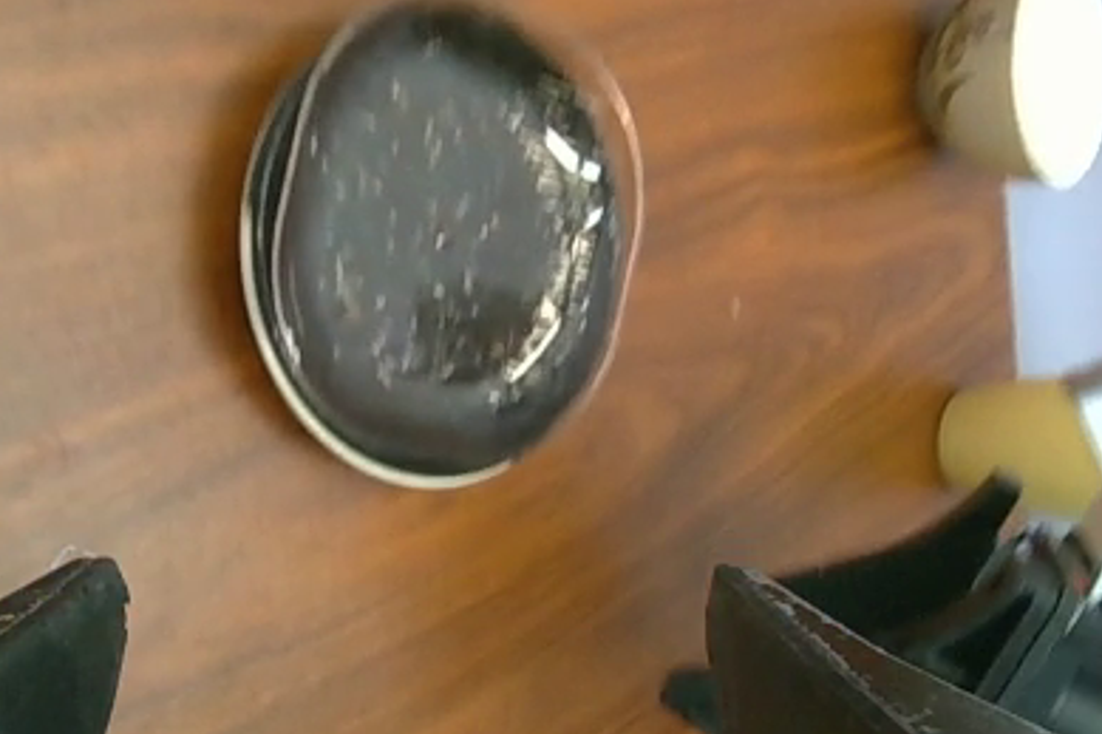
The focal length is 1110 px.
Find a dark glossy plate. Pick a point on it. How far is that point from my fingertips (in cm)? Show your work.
Where the fingertips would meet: at (413, 589), depth ~ 14.8 cm
Dark glossy plate: at (440, 199), depth ~ 35.4 cm
Forward = object depth - fingertip depth = 35.4 - 14.8 = 20.6 cm
Right of the fingertips ~ -0.3 cm
Down from the fingertips ~ -9.0 cm
Distance = sqrt(forward**2 + right**2 + down**2) = sqrt(20.6**2 + (-0.3)**2 + (-9.0)**2) = 22.5 cm
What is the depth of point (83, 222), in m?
0.30
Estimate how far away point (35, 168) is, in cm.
28.9
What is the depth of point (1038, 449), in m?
0.57
